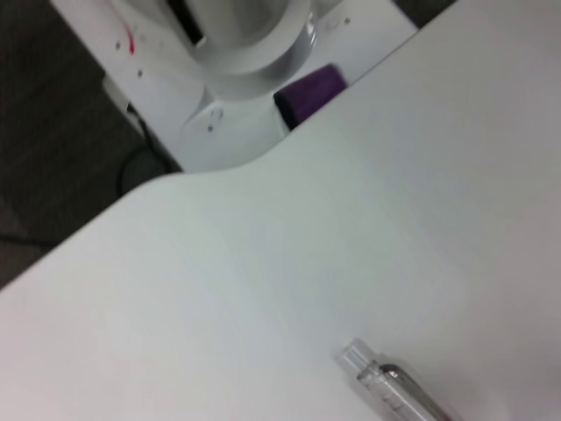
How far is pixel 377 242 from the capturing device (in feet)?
0.772

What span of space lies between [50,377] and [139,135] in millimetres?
875

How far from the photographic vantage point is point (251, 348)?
234 millimetres

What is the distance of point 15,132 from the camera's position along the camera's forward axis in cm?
109.2

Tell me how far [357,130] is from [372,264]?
0.062 m

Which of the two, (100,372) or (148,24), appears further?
(148,24)

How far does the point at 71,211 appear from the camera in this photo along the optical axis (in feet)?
3.466

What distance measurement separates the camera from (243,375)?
232mm

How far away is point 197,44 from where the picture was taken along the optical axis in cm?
65.1

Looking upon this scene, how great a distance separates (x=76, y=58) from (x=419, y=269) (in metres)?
1.055

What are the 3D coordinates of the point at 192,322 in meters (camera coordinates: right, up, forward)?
(-0.042, -0.049, 0.238)

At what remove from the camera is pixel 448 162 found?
0.238 meters

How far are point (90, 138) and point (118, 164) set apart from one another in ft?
0.268

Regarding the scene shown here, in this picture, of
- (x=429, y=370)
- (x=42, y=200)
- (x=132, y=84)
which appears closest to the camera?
(x=429, y=370)

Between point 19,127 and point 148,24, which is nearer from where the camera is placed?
point 148,24

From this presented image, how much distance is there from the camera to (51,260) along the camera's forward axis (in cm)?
24.8

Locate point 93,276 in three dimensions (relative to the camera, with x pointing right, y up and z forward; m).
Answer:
(-0.088, -0.030, 0.245)

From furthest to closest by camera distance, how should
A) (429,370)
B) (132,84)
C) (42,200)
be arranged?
(42,200)
(132,84)
(429,370)

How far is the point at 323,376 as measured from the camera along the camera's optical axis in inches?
9.02

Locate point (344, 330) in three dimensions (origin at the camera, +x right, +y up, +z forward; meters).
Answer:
(0.025, -0.052, 0.231)

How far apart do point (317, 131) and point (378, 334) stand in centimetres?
9.5

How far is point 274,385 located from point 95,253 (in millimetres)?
101

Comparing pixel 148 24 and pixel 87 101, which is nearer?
pixel 148 24
